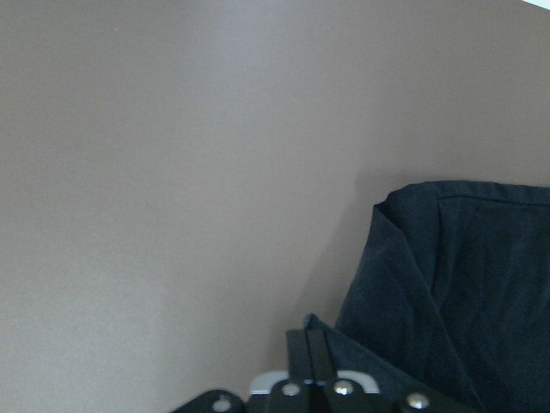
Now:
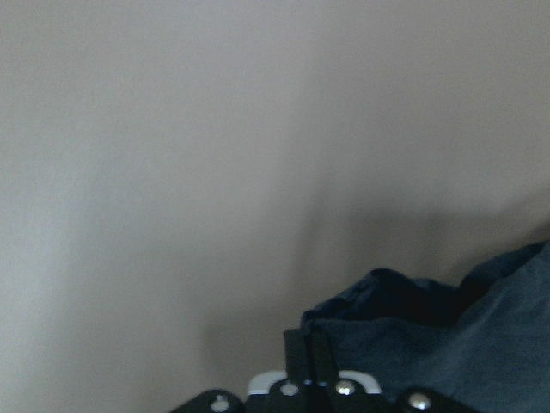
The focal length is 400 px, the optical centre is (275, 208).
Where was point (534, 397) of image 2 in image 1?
out of view
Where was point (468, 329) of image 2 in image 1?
out of view
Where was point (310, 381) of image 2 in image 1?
on the gripper
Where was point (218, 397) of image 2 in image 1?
on the gripper
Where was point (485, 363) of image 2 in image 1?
out of view
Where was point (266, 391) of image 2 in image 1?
on the gripper
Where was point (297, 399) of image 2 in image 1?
on the gripper
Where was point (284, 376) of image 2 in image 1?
on the gripper
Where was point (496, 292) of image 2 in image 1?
out of view
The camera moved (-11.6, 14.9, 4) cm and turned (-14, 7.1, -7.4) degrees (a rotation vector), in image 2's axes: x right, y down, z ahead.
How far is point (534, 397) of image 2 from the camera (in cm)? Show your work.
Match in image 1: out of view, so can't triangulate
Depth by eye ≈ 17.7 cm
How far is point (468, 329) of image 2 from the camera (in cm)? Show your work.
Match in image 1: out of view, so can't triangulate
Depth by eye ≈ 17.0 cm
